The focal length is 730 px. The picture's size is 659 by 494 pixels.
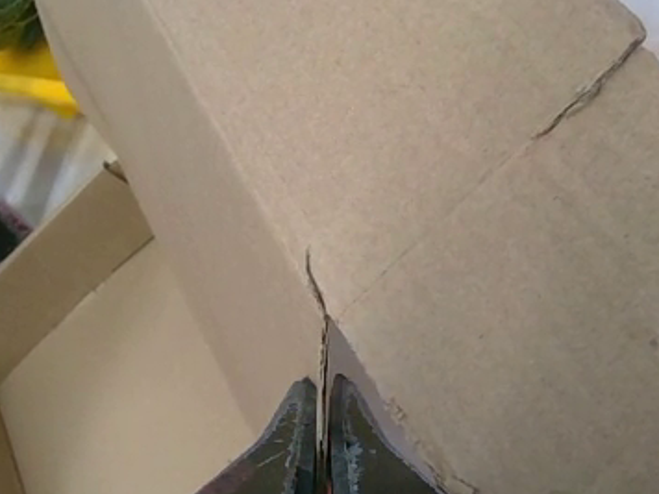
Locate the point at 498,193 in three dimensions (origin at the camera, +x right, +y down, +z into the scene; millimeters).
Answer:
(30, -9, 128)

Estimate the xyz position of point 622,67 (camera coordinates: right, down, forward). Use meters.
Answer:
(0.053, -0.032, 0.132)

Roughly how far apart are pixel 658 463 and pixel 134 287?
366 mm

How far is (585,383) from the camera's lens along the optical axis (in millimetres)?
117

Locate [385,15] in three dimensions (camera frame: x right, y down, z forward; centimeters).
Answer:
(1.2, -4.7, 15.1)

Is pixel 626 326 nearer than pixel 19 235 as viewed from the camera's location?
Yes

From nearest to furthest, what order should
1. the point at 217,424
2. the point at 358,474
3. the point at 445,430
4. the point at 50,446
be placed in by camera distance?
the point at 358,474, the point at 445,430, the point at 217,424, the point at 50,446

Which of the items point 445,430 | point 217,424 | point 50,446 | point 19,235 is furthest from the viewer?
point 19,235

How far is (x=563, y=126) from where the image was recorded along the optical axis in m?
0.130

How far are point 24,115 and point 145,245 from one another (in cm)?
18.7

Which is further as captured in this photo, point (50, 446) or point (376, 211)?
point (50, 446)

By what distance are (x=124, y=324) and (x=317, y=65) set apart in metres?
0.320

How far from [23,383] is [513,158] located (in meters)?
0.411

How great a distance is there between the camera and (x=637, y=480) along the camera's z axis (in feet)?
0.375

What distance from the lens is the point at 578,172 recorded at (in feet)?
0.416

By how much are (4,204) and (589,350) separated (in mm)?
502

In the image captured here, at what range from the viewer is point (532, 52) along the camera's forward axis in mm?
137

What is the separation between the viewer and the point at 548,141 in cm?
13.0

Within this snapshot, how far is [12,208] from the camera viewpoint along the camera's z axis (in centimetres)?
52.7

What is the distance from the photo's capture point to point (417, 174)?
13.3 cm

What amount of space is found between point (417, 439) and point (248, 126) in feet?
0.232

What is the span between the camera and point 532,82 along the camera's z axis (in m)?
0.135

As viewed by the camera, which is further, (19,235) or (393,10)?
(19,235)
